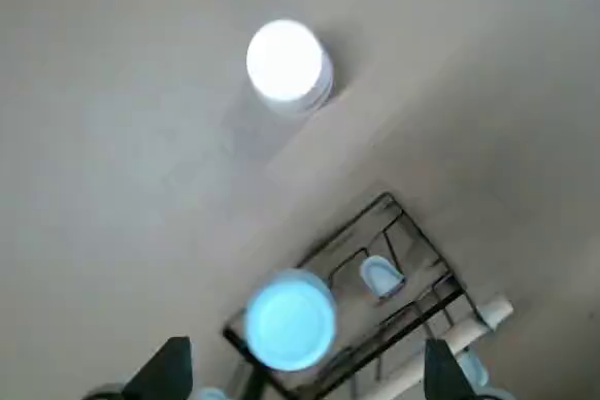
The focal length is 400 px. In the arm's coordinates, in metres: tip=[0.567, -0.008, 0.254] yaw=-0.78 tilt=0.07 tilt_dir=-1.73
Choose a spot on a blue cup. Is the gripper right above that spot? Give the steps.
Blue cup: pixel (293, 321)
Going straight down, the gripper lands at: (317, 219)
Offset right in the picture ≈ -0.014 m
Offset up in the picture ≈ -0.032 m
Picture right, in the arm's axes = (cos(yaw), sin(yaw)) = (cos(-0.78), sin(-0.78)) = (0.711, -0.703)
Picture up, in the arm's axes = (-sin(yaw), cos(yaw)) = (0.703, 0.711)
Move = offset right · picture right + offset up · picture up = -0.014 · (0.711, -0.703) + (-0.032) · (0.703, 0.711) = (-0.032, -0.013) m
Goal = tip + move = (0.567, -0.008) + (-0.032, -0.013) = (0.535, -0.021) m
Distance to move = √((-0.032)² + (-0.013)²) = 0.035 m
Lined up (within 0.02 m)? 0.035 ≥ 0.02, so no
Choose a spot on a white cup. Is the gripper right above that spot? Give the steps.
White cup: pixel (289, 62)
Going straight down, the gripper lands at: (317, 219)
Offset right in the picture ≈ -0.018 m
Offset up in the picture ≈ 0.135 m
Picture right, in the arm's axes = (cos(yaw), sin(yaw)) = (cos(-0.78), sin(-0.78)) = (0.711, -0.703)
Picture up, in the arm's axes = (-sin(yaw), cos(yaw)) = (0.703, 0.711)
Move = offset right · picture right + offset up · picture up = -0.018 · (0.711, -0.703) + 0.135 · (0.703, 0.711) = (0.082, 0.109) m
Goal = tip + move = (0.567, -0.008) + (0.082, 0.109) = (0.649, 0.101) m
Distance to move = √(0.082² + 0.109²) = 0.136 m
Lined up (within 0.02 m)? 0.136 ≥ 0.02, so no
